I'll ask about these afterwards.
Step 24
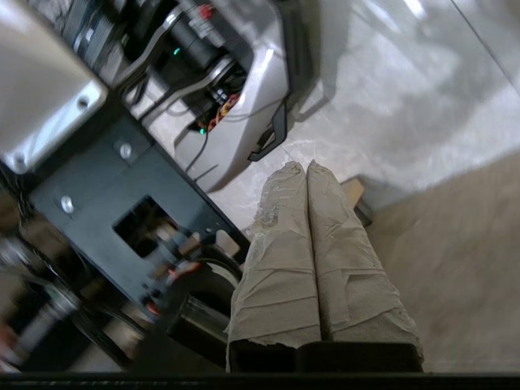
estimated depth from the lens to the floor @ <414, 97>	804 mm
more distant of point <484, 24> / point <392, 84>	point <392, 84>
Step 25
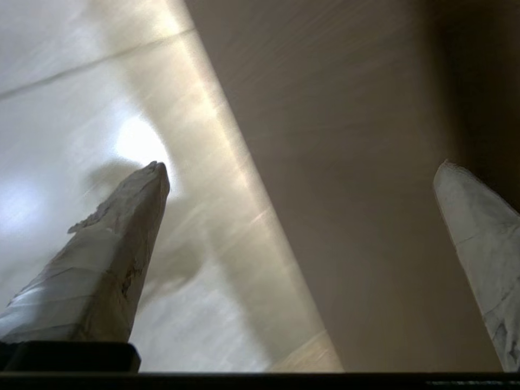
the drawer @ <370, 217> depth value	188 mm
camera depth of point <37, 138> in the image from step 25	499 mm
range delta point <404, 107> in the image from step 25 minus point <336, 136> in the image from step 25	-51 mm
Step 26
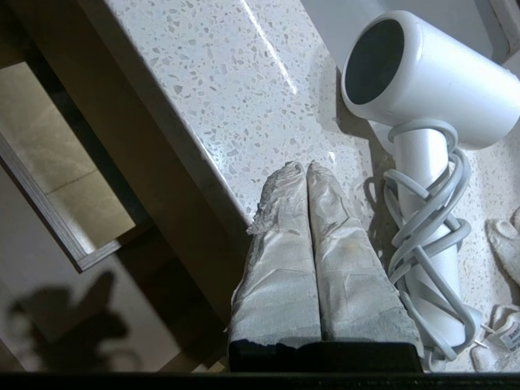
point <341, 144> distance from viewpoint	259 mm
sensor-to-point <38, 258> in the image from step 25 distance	512 mm
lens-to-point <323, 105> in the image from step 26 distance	257 mm
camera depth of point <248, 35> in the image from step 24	664 mm
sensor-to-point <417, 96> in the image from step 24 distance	801 mm
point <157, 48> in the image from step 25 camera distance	536 mm
